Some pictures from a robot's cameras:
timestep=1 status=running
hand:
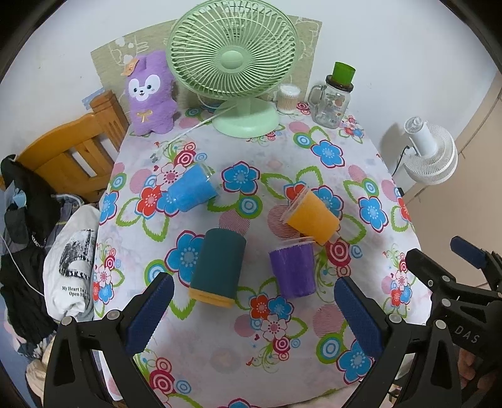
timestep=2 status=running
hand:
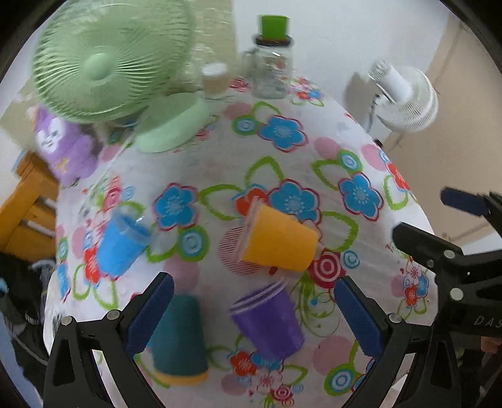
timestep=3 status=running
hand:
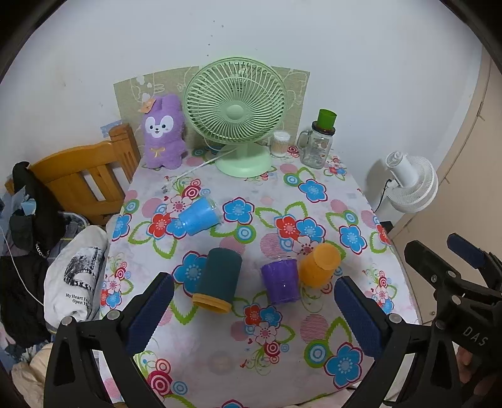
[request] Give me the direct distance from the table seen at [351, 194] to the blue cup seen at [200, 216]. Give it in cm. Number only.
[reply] 43.6
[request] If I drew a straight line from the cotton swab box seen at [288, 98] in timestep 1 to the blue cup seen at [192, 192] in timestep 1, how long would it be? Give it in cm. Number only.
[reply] 35.9
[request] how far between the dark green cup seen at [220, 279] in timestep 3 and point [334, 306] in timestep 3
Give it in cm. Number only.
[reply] 22.8
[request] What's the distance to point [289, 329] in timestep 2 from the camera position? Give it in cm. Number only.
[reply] 16.4
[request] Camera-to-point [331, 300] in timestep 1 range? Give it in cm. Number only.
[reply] 28.2
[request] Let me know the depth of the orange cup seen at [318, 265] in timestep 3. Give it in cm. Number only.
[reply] 29.8
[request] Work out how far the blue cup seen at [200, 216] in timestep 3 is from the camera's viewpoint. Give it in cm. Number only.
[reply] 37.5
